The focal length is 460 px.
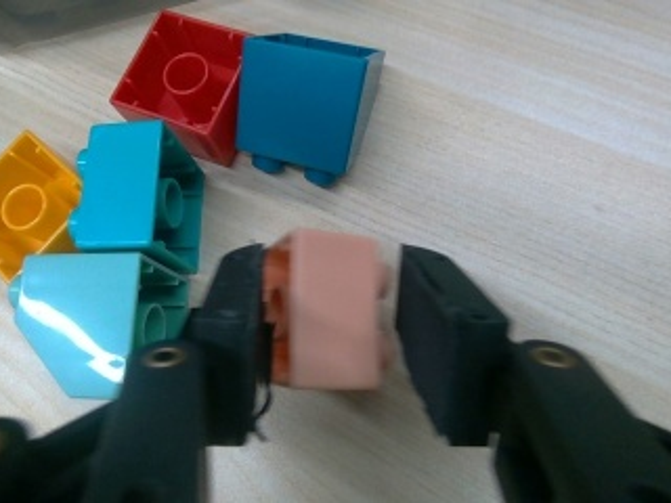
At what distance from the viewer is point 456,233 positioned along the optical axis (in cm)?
12.9

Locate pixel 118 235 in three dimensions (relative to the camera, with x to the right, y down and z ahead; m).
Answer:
(-0.050, -0.004, 0.100)

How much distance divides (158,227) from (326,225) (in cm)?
4.6

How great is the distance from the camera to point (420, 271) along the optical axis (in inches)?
3.50

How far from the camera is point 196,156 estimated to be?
138 millimetres

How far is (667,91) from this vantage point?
0.136 m

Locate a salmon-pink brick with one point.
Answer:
(334, 309)

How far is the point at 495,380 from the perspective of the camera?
0.074m

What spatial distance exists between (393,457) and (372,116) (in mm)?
95

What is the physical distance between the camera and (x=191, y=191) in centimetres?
13.0

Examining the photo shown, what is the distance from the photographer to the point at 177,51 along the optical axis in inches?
5.16

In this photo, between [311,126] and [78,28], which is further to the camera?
[78,28]

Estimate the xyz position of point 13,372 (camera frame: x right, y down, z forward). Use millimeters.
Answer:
(-94, 35, 124)

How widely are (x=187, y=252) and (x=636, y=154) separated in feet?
0.415

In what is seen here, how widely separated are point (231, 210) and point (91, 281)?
4.8cm

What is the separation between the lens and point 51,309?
9.6 cm

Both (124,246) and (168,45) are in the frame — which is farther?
(168,45)

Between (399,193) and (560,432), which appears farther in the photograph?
(399,193)
